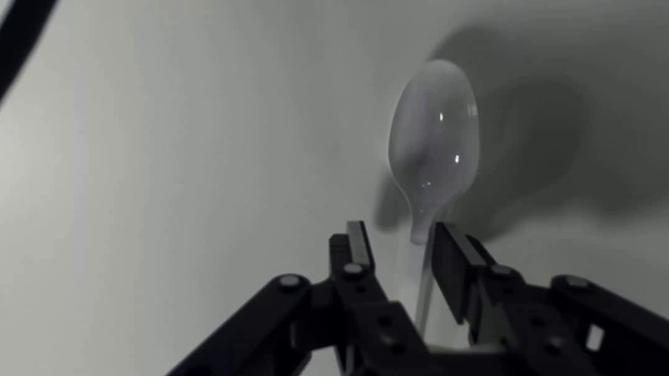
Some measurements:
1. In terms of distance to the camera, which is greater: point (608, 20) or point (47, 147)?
point (47, 147)
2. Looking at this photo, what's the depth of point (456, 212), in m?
0.175 meters
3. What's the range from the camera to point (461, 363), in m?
0.086 meters
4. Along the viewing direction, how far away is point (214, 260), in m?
0.201 meters
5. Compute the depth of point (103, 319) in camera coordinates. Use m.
0.217 meters
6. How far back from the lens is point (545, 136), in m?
0.166 meters
